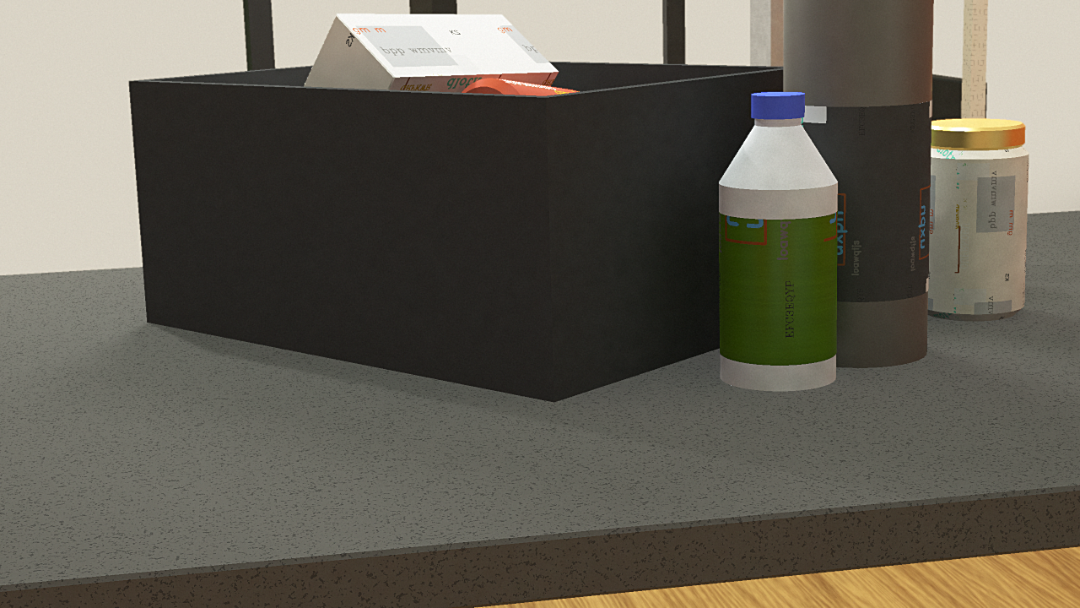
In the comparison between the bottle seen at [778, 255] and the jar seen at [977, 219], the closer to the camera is the bottle.
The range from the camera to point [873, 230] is 97 centimetres.
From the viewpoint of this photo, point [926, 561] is 75 centimetres away.
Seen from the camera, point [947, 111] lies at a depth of 386 centimetres.
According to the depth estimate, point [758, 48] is 386 centimetres from the camera.
